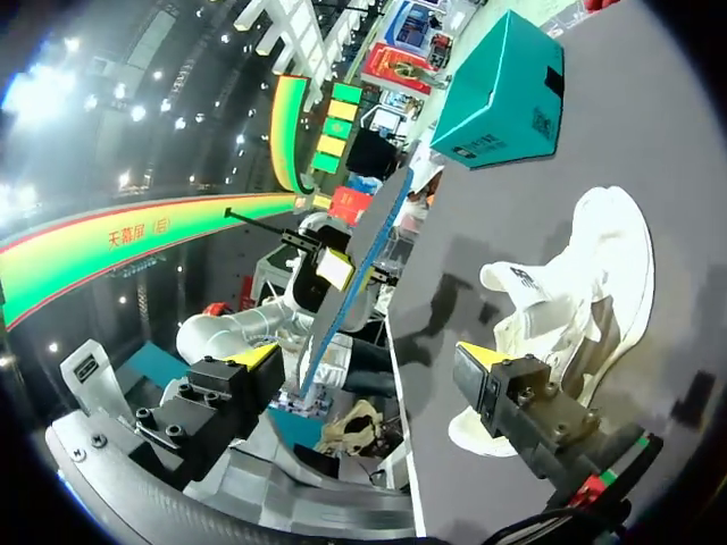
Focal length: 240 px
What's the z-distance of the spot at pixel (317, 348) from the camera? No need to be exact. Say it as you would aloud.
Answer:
Twenty centimetres.
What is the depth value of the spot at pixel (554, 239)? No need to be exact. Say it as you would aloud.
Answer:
Twenty-six centimetres.
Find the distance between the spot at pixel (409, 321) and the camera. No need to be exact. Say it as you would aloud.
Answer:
Seventy-three centimetres.
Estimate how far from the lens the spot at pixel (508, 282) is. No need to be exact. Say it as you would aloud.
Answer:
Twelve centimetres.
